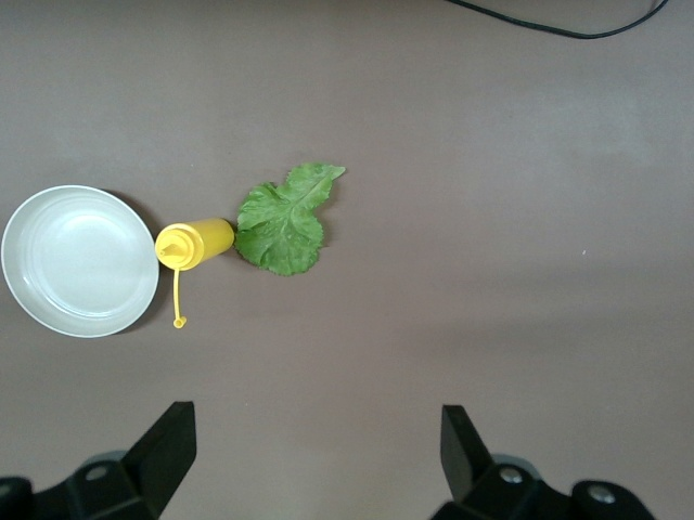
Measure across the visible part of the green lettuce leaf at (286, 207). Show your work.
Physical span ≈ 13.9 cm
Endpoints: (268, 268), (299, 166)
Apparent span = √((299 - 268)² + (268 - 166)²) = 107 px
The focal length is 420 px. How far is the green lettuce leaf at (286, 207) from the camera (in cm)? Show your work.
Depth = focal length × physical span / apparent span = 420 × 13.9 / 107 = 54.6 cm
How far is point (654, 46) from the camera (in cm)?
52.3
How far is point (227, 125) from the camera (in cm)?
53.1
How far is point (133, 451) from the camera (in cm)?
11.6
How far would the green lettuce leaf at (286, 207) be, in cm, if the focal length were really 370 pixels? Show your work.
Depth = focal length × physical span / apparent span = 370 × 13.9 / 107 = 48.1 cm
